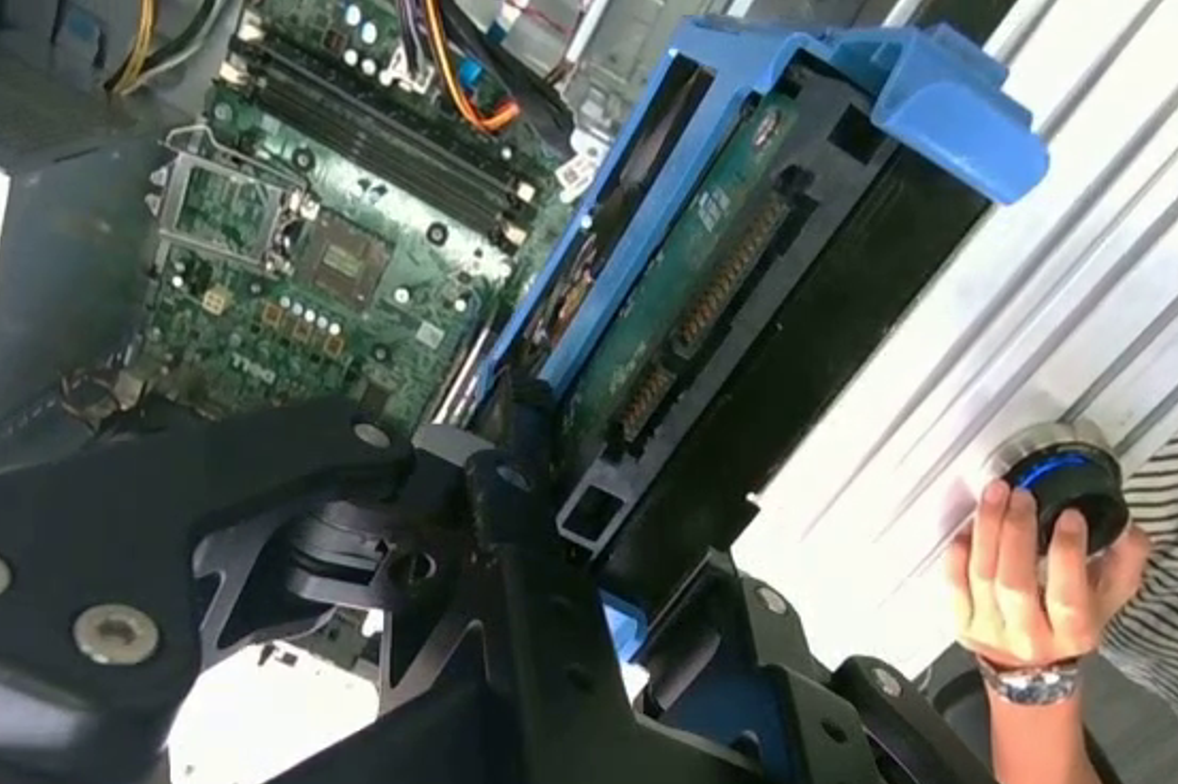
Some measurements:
Quick one: is the square chip at column 344, row 263 under 2 centimeters wide?
no
